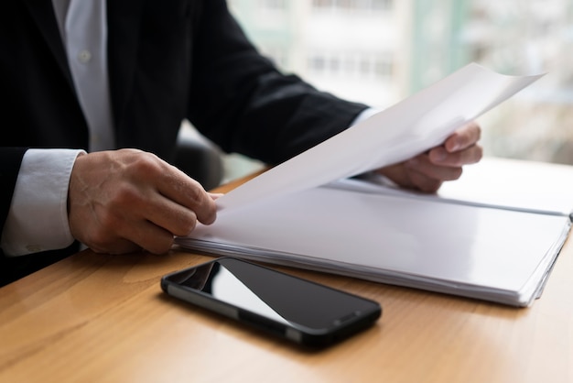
Depth reading at the black smartphone at <273, 300>?
58.3 cm.

Which sits in front relative to the camera, the spot at pixel <4, 26> or the spot at pixel <308, 231>?
The spot at pixel <308, 231>.

Distance, the black smartphone at <273, 300> to the spot at pixel <4, 26>?
42.2 cm.

Is the spot at pixel <419, 262> at less than 30 cm from the camera? Reply YES or NO.
NO.

